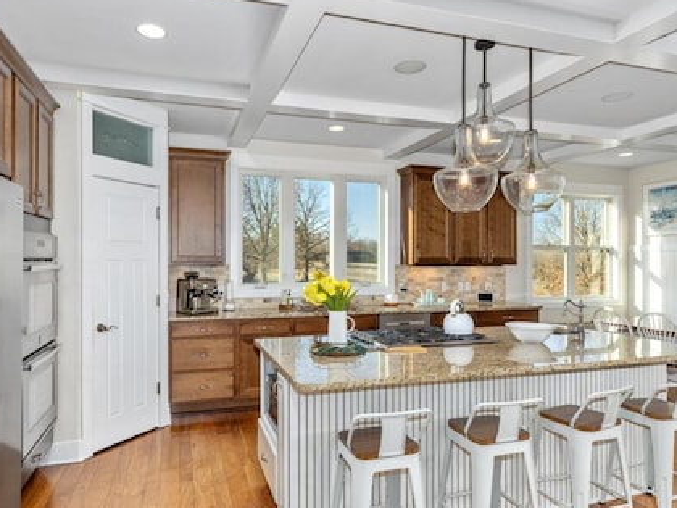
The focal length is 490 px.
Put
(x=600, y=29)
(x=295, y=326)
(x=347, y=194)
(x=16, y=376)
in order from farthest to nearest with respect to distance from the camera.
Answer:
(x=347, y=194)
(x=295, y=326)
(x=600, y=29)
(x=16, y=376)

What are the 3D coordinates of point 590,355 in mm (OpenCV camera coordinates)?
(1264, 511, 2541)

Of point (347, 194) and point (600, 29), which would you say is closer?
point (600, 29)

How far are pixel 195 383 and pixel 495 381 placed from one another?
8.66 ft

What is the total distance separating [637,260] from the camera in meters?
6.55

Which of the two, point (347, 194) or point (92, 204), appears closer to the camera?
point (92, 204)

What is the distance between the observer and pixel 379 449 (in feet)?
6.68

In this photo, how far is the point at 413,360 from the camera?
2414 millimetres

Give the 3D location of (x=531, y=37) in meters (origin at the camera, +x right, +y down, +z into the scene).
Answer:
(1.00, -1.12, 2.63)

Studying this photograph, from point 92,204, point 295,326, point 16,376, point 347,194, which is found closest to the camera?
point 16,376

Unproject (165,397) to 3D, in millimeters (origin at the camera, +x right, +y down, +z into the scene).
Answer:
(-1457, 1202, 4073)

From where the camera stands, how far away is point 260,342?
2.89 metres

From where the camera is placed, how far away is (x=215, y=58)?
3129 millimetres

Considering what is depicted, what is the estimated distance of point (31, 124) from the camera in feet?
9.40

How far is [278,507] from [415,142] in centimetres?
348

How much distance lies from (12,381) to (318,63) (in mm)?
2491

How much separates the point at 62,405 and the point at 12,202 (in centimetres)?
176

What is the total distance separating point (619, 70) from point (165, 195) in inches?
136

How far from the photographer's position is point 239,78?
136 inches

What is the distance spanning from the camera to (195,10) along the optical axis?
2529 mm

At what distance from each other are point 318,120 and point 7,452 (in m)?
3.28

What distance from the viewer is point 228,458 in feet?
11.1

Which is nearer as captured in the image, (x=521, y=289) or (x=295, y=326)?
(x=295, y=326)
